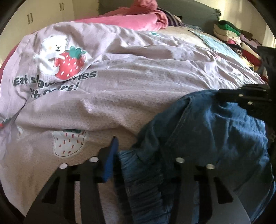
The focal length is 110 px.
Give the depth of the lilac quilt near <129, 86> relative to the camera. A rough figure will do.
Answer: 7 inches.
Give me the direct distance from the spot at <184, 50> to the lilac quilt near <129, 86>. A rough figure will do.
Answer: 9 inches.
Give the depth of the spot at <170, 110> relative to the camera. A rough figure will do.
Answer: 5 inches.
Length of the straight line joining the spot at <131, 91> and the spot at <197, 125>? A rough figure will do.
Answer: 4 inches.
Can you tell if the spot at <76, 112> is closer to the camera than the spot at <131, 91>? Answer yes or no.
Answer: Yes.
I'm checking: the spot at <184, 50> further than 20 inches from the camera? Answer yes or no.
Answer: No.
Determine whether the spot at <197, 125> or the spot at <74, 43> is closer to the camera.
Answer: The spot at <197, 125>.
